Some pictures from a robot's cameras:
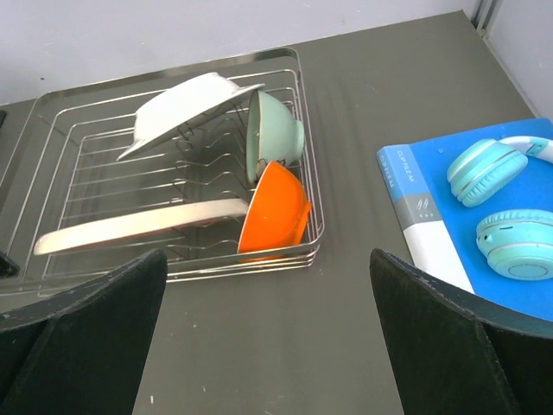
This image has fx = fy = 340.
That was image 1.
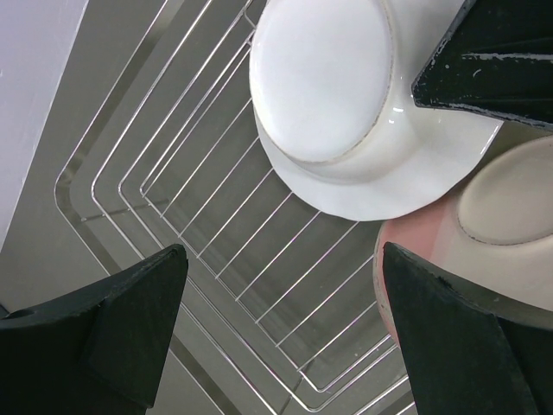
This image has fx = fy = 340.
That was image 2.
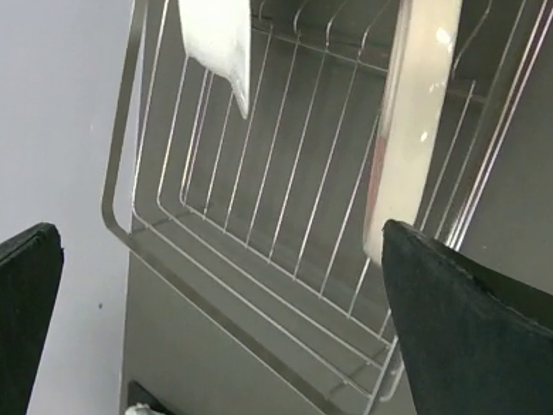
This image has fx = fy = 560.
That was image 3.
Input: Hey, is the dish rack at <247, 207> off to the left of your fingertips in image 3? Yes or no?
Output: No
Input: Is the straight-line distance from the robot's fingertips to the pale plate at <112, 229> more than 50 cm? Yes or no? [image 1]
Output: No
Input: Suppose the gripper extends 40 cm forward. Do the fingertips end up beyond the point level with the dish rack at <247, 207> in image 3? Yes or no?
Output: Yes
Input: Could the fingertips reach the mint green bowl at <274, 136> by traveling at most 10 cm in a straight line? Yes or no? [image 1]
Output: No
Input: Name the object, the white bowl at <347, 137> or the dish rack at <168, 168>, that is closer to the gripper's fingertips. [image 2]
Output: The white bowl
